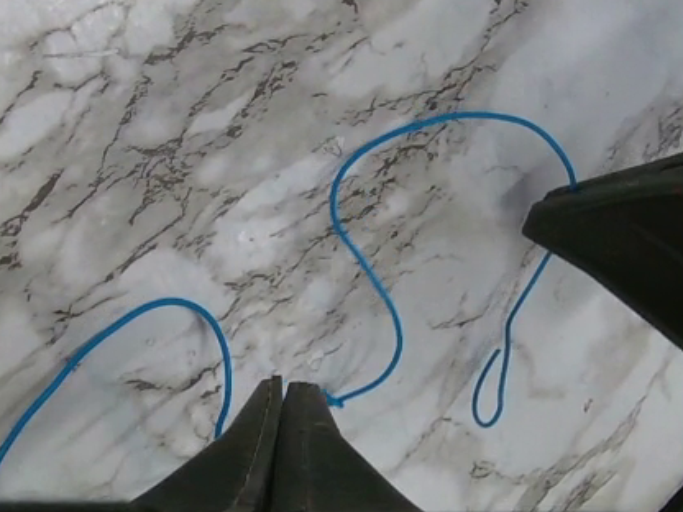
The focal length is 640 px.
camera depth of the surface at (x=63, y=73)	15.7cm.
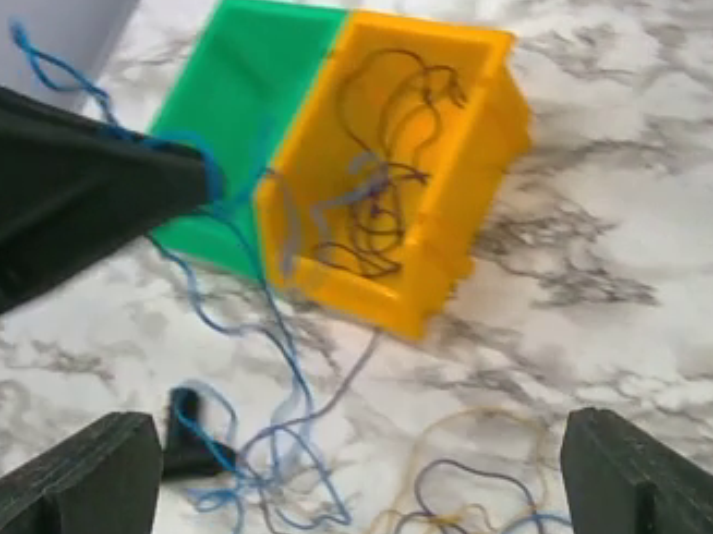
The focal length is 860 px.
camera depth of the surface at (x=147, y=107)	75.2cm.
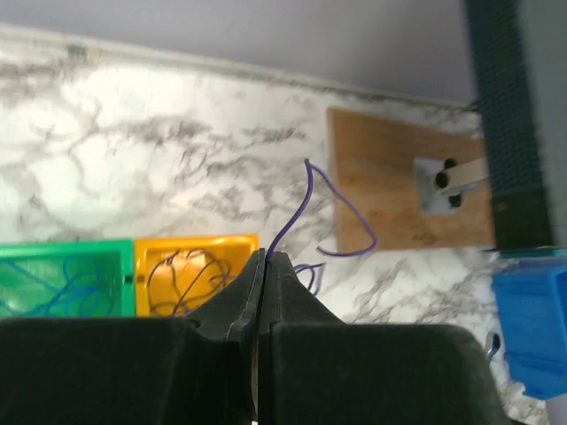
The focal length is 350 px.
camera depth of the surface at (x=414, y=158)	60.0cm.
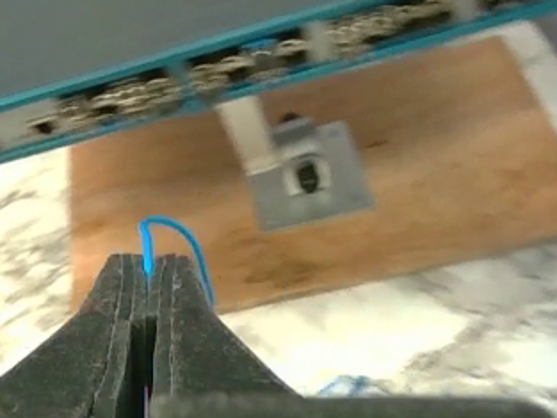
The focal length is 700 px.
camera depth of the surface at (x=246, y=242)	60.6cm.
